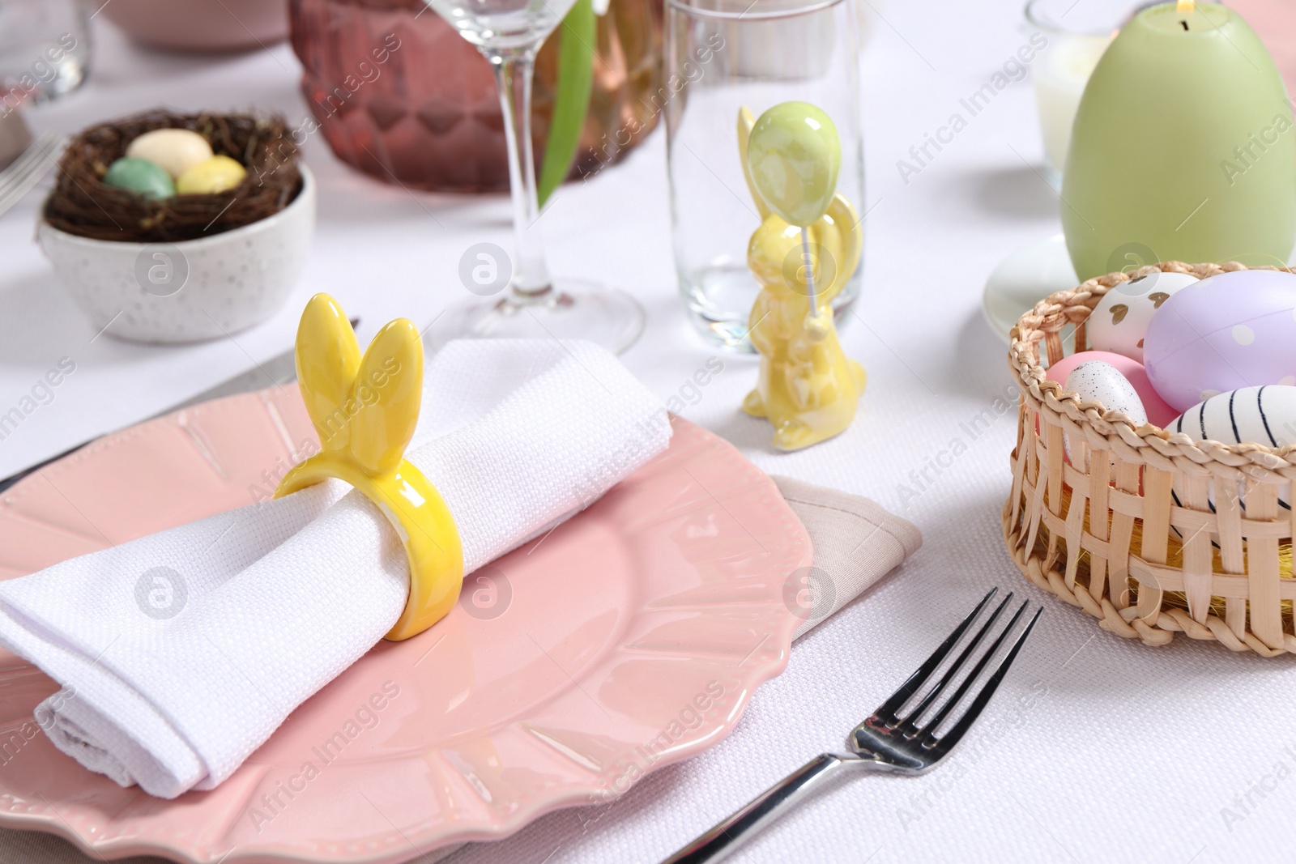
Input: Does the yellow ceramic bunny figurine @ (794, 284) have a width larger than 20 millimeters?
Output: yes
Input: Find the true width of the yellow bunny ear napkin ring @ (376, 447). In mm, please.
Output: About 45 millimeters.
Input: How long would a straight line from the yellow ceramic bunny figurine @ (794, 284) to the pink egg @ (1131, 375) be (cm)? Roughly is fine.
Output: About 13 centimeters, straight-line.
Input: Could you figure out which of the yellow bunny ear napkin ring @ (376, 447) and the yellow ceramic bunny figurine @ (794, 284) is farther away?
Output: Farther: the yellow ceramic bunny figurine
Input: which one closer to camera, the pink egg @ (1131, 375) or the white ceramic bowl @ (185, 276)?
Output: Should be the pink egg.
